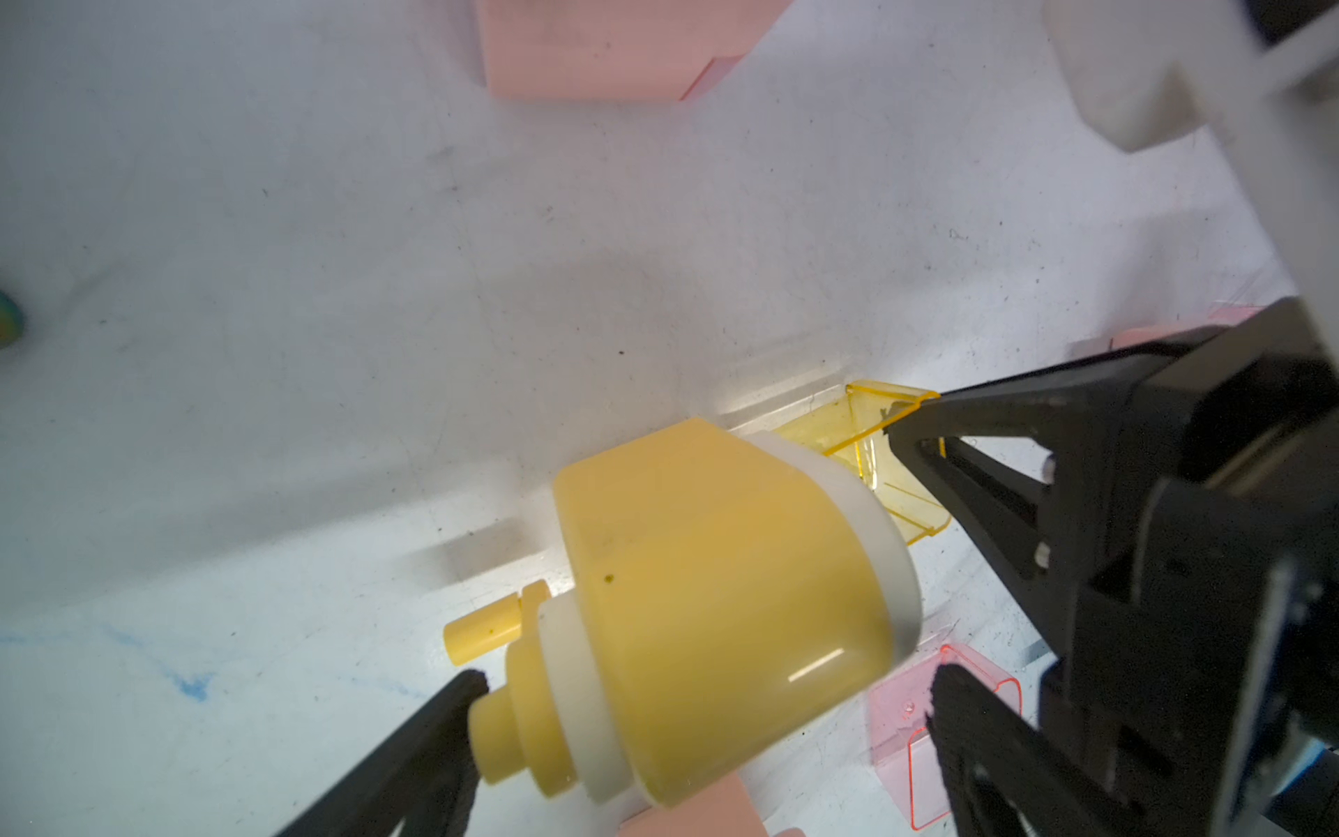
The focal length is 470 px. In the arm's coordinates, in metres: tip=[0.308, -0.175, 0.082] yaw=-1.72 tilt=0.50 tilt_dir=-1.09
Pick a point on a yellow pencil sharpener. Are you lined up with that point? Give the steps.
Yellow pencil sharpener: at (724, 579)
Going straight down, the gripper lands at: (685, 684)
Gap right in the image: about 0.003 m
Gap up in the image: about 0.026 m
Image right, in the arm's axes = (cos(yaw), sin(yaw)) = (cos(-1.72), sin(-1.72)) = (-0.149, -0.989)
Image up, in the arm's axes = (-sin(yaw), cos(yaw)) = (0.989, -0.149)
Move = gap right * image right + gap up * image up = 0.003 * (-0.149, -0.989) + 0.026 * (0.989, -0.149) = (0.025, -0.007) m
Goal = tip + move = (0.308, -0.175) + (0.025, -0.007) = (0.333, -0.182) m
Distance to move = sqrt(0.025^2 + (-0.007)^2) = 0.026 m
Lined up (within 0.02 m)? 0.026 >= 0.02, so no
